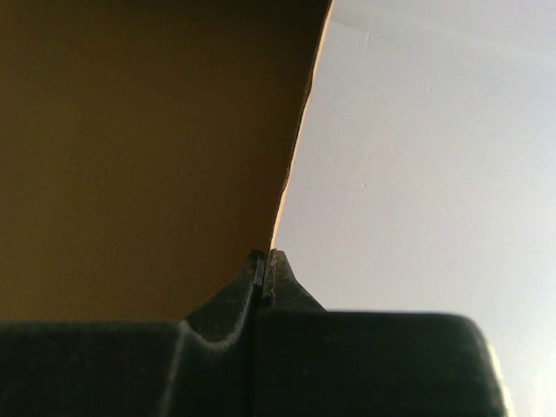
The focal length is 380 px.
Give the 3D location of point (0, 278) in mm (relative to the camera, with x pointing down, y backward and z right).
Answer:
(36, -195, -143)

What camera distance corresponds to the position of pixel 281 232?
0.573m

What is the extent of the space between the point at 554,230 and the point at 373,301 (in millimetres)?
295

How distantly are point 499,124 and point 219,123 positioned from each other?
19.85 inches

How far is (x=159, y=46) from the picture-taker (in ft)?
0.609

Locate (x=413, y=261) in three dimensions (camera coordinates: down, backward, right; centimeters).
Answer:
(8.1, -57.4, 20.9)

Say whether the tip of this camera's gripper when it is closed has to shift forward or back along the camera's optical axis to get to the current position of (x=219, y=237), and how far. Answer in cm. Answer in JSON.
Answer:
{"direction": "forward", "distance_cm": 4.0}

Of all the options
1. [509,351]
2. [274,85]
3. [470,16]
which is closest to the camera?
[274,85]

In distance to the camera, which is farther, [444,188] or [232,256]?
[444,188]

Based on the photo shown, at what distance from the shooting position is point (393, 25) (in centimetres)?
52.3

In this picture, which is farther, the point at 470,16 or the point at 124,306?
the point at 470,16

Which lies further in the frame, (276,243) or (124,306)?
(276,243)

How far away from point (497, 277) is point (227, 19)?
0.571 m

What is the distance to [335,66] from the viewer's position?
53.3cm

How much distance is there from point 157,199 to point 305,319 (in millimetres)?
169

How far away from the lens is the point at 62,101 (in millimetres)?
189

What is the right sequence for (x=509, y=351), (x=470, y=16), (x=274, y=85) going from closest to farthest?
(x=274, y=85) → (x=470, y=16) → (x=509, y=351)

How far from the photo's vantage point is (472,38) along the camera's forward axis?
522mm

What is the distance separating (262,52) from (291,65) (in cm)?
1.6

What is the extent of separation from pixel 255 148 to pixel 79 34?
10.4cm

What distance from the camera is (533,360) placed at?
595mm

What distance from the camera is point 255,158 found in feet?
0.605

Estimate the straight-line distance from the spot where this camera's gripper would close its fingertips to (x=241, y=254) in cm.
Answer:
4.0

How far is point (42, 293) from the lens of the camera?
196 millimetres

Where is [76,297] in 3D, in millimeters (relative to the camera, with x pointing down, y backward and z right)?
(46, -197, -105)

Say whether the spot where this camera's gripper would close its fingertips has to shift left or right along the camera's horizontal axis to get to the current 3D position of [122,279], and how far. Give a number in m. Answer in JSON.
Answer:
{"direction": "left", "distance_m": 0.075}

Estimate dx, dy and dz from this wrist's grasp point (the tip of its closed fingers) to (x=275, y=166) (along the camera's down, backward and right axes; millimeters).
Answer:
(-39, -33, 4)
